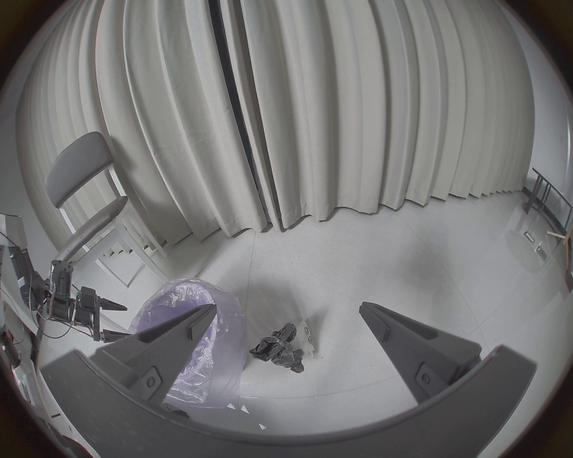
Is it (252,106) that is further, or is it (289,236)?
(289,236)

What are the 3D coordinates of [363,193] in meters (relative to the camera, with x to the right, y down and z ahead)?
(0.386, -0.175, 0.699)

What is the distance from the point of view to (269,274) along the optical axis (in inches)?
23.81

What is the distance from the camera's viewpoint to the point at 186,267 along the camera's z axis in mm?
703

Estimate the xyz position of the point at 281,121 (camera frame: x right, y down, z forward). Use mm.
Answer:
(-16, -405, 508)

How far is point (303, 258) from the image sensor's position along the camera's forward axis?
2.092 feet

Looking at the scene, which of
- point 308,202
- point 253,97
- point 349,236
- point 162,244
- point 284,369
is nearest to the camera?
point 284,369

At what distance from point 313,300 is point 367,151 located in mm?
639

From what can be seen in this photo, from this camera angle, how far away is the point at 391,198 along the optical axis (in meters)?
0.708

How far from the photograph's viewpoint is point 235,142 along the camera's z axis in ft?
1.734

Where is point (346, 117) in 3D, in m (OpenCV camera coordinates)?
(0.252, -0.459, 0.520)

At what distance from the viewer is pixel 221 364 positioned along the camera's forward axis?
221mm

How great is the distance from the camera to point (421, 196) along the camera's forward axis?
2.336 feet

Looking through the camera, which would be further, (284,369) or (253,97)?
(253,97)

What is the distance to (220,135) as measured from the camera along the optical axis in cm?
54.1

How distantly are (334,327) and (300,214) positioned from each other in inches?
21.51

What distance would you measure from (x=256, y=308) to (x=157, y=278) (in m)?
0.618

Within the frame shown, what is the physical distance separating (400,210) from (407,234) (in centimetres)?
20.0

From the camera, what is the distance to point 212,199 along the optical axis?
2.167 feet

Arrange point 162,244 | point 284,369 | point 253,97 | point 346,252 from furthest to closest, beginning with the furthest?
point 162,244, point 346,252, point 253,97, point 284,369

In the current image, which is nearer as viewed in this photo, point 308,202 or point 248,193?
point 248,193

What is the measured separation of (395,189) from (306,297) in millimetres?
677

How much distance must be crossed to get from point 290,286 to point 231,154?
569 millimetres
